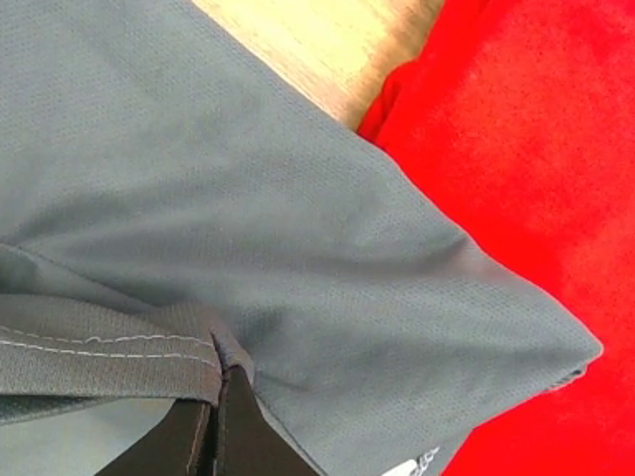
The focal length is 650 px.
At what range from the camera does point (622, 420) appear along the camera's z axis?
255 mm

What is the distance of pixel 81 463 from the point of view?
191 millimetres

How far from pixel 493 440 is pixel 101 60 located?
0.18m

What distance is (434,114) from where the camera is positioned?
0.19 metres

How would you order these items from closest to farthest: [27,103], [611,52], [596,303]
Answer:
[27,103] → [611,52] → [596,303]

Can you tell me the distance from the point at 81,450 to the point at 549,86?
17.9 centimetres

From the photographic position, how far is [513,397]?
19.4 centimetres

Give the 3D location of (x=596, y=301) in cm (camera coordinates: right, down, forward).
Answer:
(9.9, 2.3, 24.1)

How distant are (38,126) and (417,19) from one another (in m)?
0.12

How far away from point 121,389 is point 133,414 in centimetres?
6.3

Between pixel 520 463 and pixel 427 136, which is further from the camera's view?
pixel 520 463

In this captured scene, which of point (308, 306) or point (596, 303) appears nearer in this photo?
point (308, 306)

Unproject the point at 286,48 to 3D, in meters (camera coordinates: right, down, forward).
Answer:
(-0.010, -0.057, 0.203)

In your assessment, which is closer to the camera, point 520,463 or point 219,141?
point 219,141

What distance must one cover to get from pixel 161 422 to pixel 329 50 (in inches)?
5.48

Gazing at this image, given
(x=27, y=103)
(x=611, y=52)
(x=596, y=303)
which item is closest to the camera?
(x=27, y=103)

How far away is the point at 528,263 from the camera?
227 millimetres

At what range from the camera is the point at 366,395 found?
18.9 cm

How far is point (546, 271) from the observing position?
0.23 metres

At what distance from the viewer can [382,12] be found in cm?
20.9

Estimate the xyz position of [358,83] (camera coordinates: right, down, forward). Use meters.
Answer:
(0.012, -0.049, 0.213)

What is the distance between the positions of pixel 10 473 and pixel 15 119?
0.369 feet

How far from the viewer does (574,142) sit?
0.21 meters
